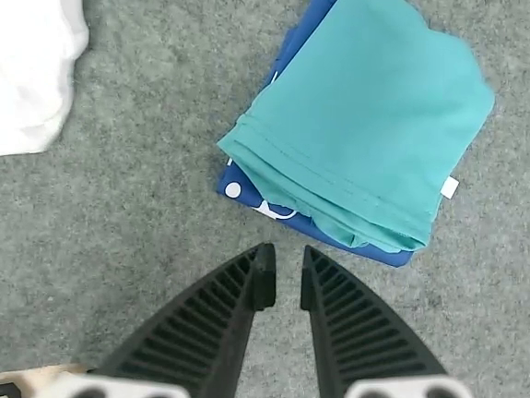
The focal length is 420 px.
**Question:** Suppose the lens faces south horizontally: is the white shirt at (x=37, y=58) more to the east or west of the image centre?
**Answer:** east

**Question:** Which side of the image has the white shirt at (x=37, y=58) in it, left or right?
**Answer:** left

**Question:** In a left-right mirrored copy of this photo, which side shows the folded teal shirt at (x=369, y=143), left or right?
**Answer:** left

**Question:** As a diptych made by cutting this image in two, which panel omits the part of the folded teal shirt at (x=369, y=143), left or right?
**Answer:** left

